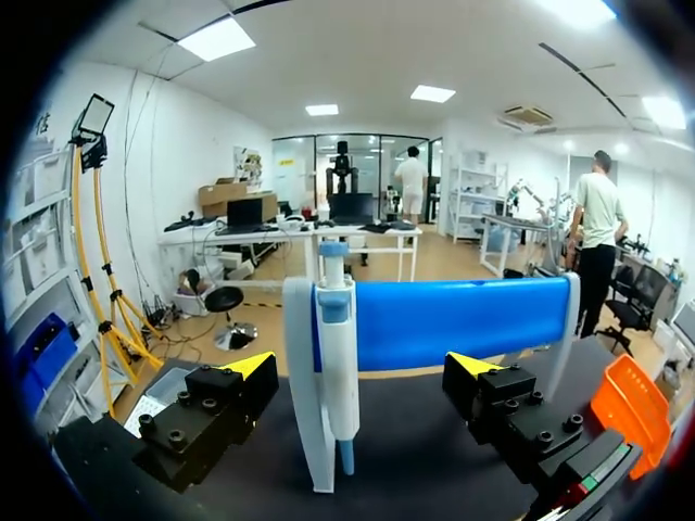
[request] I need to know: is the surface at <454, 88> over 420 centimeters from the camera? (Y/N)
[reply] N.
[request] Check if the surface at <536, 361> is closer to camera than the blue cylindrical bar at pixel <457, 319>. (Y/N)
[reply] N.
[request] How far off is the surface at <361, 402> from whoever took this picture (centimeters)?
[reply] 35.0 centimeters.
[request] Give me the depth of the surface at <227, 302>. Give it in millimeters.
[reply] 1405 millimeters.
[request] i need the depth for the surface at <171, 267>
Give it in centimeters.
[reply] 184.8 centimeters.
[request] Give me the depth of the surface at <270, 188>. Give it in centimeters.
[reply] 516.2 centimeters.
